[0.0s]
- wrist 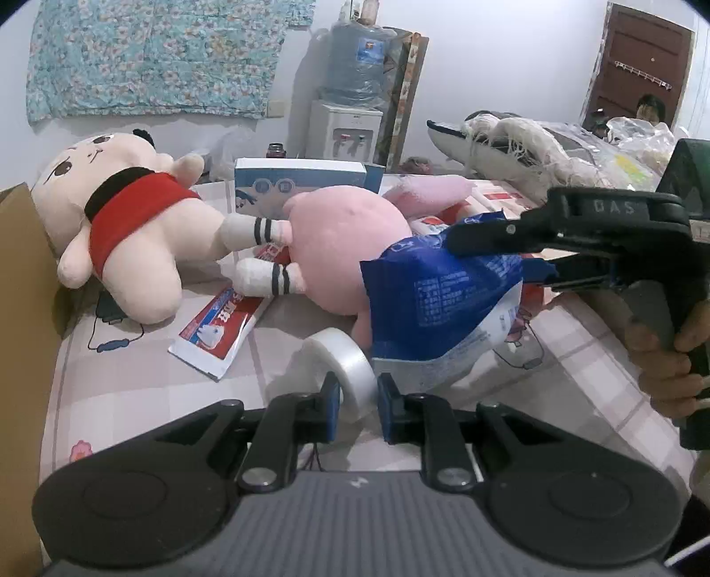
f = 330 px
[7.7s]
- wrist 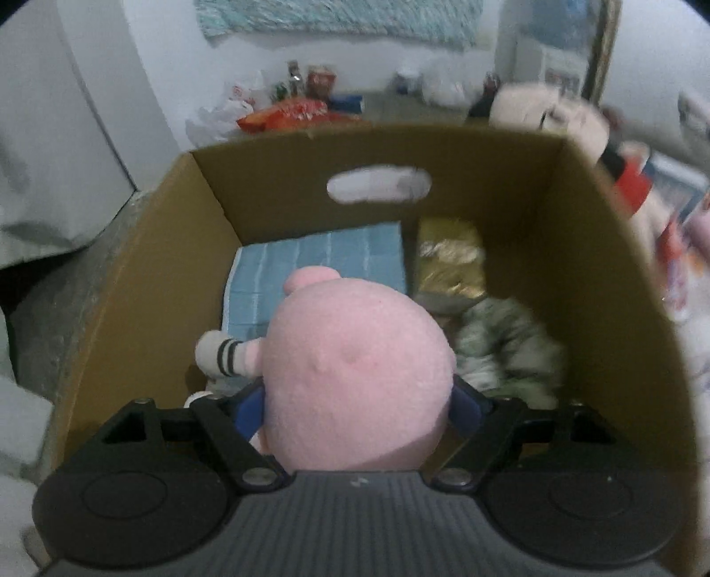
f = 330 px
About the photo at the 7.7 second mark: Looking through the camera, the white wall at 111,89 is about 86 centimetres away.
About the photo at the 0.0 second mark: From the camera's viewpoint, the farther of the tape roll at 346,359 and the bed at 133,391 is the bed.
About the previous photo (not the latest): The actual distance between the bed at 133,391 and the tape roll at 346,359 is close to 14 centimetres.
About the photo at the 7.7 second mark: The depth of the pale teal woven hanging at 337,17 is 107 centimetres.
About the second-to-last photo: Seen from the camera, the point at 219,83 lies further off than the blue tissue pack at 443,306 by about 102 centimetres.
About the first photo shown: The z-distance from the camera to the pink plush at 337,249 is 19 centimetres.
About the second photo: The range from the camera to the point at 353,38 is 117 centimetres.
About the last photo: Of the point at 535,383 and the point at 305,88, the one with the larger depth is the point at 305,88.
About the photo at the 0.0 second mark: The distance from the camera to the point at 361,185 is 27 centimetres.
